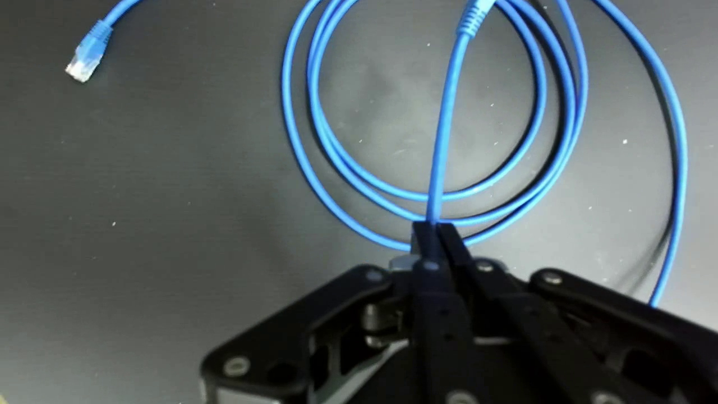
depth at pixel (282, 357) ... 0.088 m
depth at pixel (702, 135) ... 0.332 m
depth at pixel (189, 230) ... 0.294 m
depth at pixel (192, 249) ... 0.294 m
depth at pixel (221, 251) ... 0.297 m
